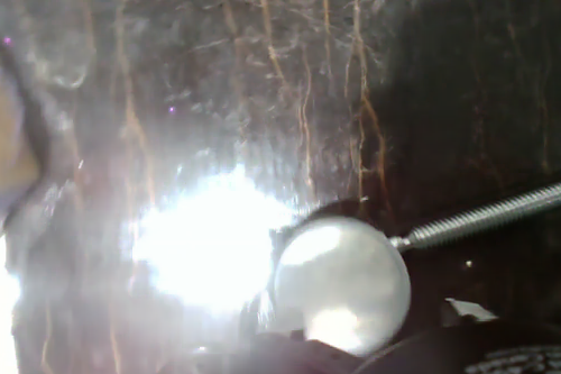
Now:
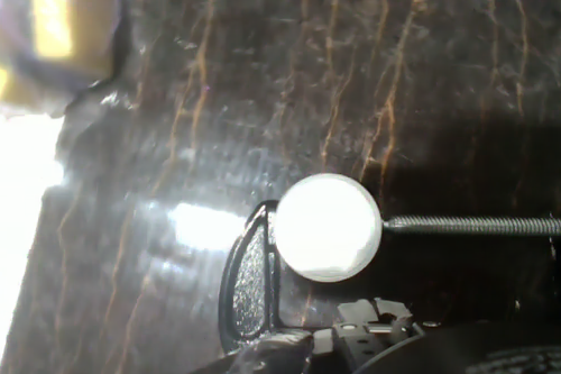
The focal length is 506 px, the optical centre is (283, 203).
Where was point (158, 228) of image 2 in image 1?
[152, 329]
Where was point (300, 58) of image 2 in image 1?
[245, 82]
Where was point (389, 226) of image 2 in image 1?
[411, 243]
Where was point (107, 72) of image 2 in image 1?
[32, 172]
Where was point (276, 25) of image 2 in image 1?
[205, 53]
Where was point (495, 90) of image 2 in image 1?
[484, 42]
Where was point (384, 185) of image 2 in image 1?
[389, 194]
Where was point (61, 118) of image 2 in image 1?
[1, 237]
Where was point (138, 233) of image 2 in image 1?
[130, 340]
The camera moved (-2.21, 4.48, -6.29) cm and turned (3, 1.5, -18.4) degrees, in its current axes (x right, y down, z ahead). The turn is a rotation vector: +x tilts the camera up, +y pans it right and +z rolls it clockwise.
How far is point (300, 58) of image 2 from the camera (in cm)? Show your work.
In image 1: (245, 82)
Lens distortion: small
Without the rotation = (245, 82) rotated by (-3, -1.5, 18.4) degrees = (268, 101)
Disparity in y = 101 - 58 = 43 px
Pixels from centre = 101 - 203 = -102 px
Depth = (focal length * move down - pixels from centre * move ahead) / disparity = (506 * 4.48 - (-102) * (-6.29)) / 43 = (2266.88 - 641.58) / 43 = 1625.3 / 43 = 37.8 cm
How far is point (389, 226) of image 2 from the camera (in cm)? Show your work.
In image 1: (411, 243)
Lens distortion: small
Without the rotation = (411, 243) rotated by (-3, -1.5, 18.4) degrees = (375, 305)
Disparity in y = 305 - 226 = 79 px
Pixels from centre = 305 - 203 = 102 px
Depth = (focal length * move down - pixels from centre * move ahead) / disparity = (506 * 4.48 - 102 * (-6.29)) / 79 = (2266.88 - (-641.58)) / 79 = 2908.46 / 79 = 36.8 cm
